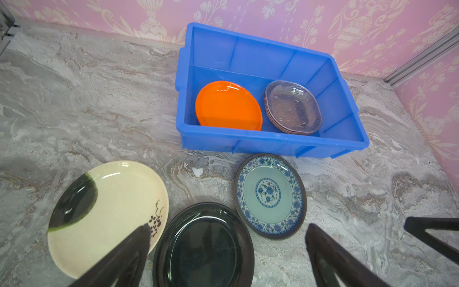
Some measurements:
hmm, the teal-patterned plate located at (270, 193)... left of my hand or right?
Right.
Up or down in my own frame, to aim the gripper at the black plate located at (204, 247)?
Down.
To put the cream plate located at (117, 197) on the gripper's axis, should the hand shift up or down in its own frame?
Down.
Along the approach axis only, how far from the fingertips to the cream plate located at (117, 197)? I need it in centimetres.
12.9 cm.
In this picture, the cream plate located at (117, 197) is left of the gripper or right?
Left.
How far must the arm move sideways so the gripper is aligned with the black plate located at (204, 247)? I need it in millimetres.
Left 36 mm.
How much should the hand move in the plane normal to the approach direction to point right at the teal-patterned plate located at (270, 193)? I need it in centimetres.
Right 8.5 cm, down 14.6 cm.
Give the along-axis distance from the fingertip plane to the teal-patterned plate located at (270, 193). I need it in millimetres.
181 mm.
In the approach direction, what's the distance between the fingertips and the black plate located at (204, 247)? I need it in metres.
0.094 m.
